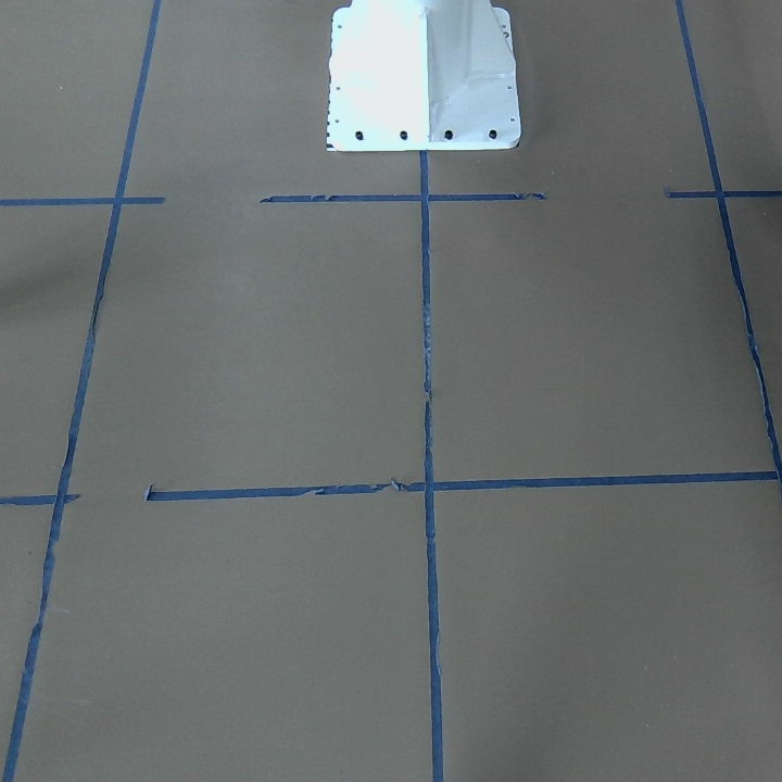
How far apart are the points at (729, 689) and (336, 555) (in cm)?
42.8
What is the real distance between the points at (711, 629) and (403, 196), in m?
0.652
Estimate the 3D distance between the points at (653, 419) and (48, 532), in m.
0.678
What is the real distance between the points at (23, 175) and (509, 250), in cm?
64.6
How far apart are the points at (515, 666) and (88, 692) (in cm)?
42.0
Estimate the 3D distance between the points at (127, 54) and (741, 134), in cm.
88.4
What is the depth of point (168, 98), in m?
1.051
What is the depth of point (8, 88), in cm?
105.0
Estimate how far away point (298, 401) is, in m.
0.874
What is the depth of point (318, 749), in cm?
72.3
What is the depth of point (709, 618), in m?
0.788
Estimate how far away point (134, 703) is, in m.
0.732
